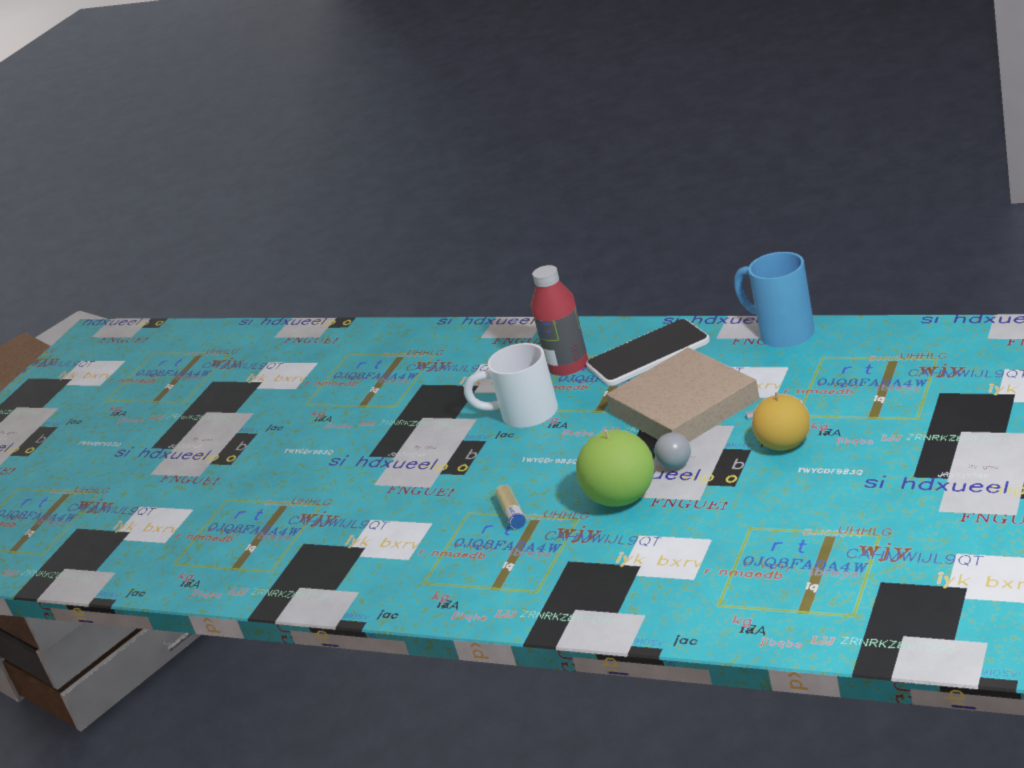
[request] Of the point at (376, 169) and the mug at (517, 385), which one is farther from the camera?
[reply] point at (376, 169)
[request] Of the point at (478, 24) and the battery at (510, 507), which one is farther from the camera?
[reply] point at (478, 24)
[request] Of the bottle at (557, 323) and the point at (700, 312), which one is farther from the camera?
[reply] point at (700, 312)
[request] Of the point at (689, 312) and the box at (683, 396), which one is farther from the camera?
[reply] point at (689, 312)
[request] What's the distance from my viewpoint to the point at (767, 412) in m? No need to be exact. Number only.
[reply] 1.7
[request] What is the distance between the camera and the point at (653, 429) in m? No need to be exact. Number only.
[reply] 1.8
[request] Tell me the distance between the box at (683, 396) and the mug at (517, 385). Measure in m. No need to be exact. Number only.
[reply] 0.2
